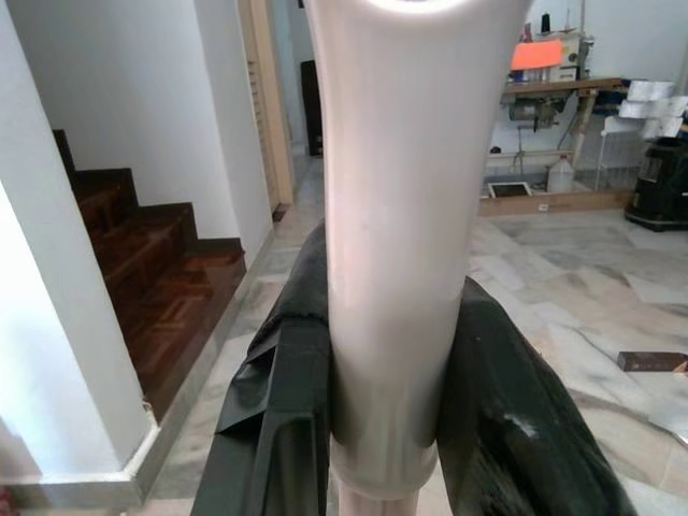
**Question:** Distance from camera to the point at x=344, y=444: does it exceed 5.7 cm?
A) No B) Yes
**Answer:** B) Yes

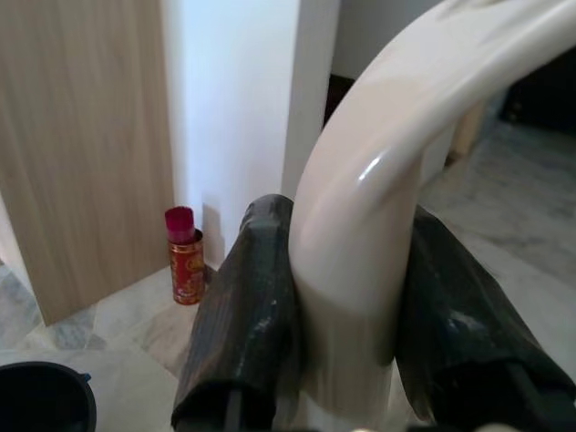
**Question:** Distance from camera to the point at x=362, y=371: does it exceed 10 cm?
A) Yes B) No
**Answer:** B) No

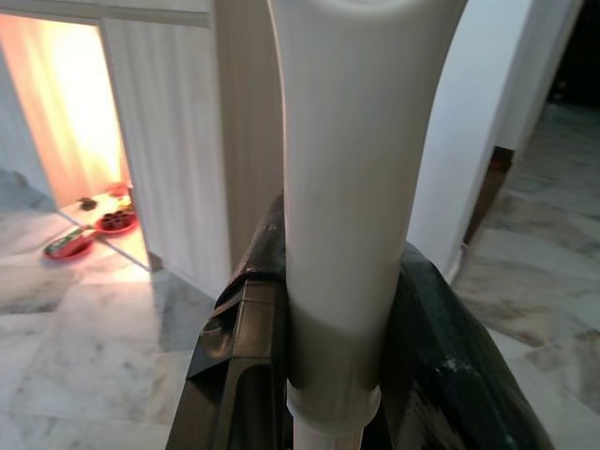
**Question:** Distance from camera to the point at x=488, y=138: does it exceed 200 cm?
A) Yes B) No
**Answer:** B) No

